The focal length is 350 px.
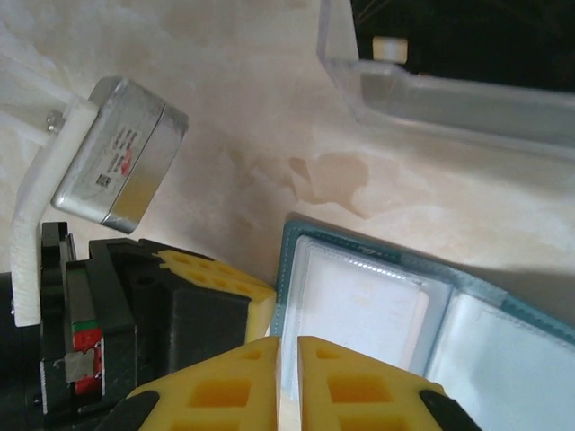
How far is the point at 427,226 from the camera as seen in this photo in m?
0.147

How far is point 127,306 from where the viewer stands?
108 mm

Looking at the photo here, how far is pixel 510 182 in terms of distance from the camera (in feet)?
0.422

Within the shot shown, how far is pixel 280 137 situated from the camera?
0.560ft

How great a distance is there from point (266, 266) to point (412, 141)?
0.327 ft

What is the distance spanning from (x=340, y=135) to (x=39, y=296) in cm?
12.6

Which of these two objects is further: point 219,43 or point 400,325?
point 219,43

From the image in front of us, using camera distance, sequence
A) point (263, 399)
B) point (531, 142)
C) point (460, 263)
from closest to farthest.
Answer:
point (263, 399)
point (531, 142)
point (460, 263)

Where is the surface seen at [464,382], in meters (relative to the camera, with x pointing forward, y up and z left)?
(0.144, -0.068, -0.073)

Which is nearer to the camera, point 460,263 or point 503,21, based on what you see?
point 503,21

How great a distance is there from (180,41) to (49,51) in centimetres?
12.3

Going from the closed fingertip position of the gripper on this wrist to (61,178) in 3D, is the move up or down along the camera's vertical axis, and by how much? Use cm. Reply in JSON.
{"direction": "up", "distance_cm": 4.7}

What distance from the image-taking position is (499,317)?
0.422 feet

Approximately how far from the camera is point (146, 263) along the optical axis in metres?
0.143

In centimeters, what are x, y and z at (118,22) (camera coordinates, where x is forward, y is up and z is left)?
(20.4, 11.5, 9.9)

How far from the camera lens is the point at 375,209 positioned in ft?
0.514

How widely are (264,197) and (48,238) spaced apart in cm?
9.9

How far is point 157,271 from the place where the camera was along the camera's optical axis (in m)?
0.137

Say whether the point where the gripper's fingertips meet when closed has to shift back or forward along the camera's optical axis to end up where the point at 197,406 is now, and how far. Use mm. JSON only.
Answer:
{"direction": "back", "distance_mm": 29}

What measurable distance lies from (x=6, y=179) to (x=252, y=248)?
27.0 cm

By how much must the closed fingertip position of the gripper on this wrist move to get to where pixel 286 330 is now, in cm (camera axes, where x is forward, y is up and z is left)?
(9.6, -2.4, 0.1)

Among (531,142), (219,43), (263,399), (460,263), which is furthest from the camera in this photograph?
(219,43)

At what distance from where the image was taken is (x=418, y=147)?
141 millimetres

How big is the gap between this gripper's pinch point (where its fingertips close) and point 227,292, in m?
0.057

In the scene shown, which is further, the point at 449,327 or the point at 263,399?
the point at 449,327

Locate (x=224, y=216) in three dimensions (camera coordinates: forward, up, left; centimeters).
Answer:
(20.1, 0.1, 3.6)

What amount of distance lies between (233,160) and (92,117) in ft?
0.311
